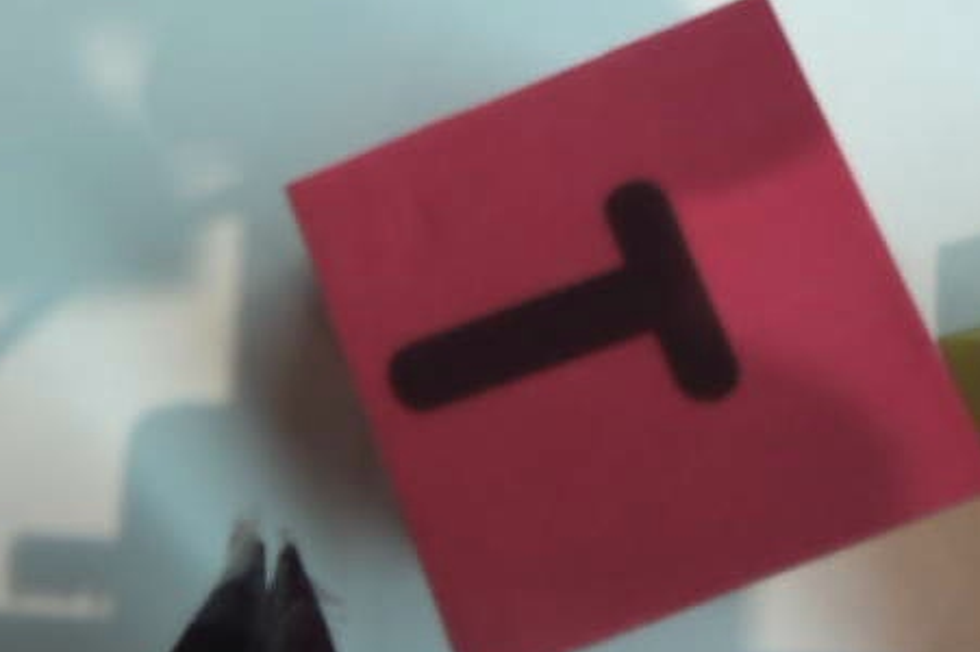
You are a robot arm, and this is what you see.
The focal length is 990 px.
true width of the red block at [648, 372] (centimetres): 4.9
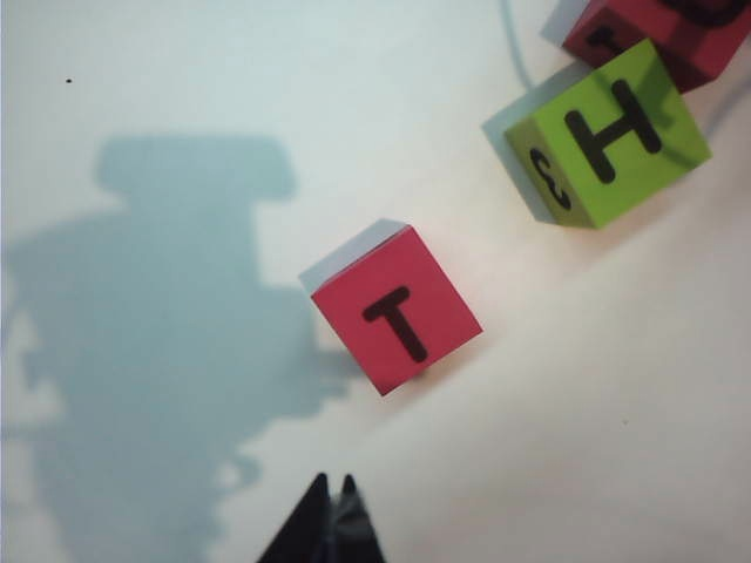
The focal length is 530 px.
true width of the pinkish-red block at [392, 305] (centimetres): 4.9
